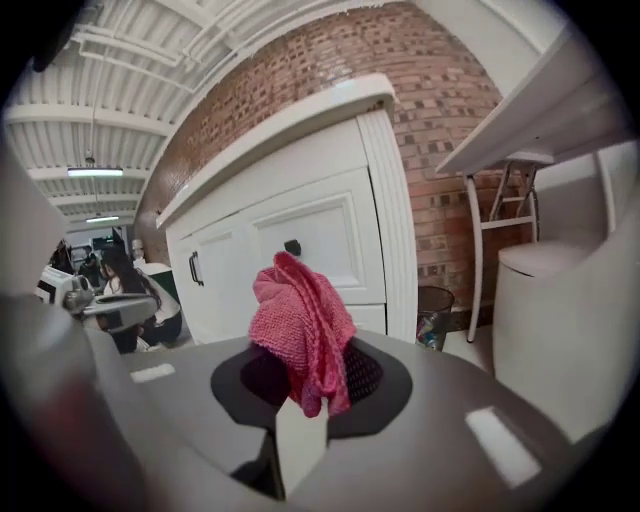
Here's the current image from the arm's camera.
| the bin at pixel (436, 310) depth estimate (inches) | 20.0 |
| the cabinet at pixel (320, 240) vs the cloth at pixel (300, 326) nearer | cloth |
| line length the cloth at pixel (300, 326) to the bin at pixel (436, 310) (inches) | 27.2 |
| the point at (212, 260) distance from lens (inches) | 15.8 |
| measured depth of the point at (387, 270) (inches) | 8.6 |
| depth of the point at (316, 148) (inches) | 8.9 |
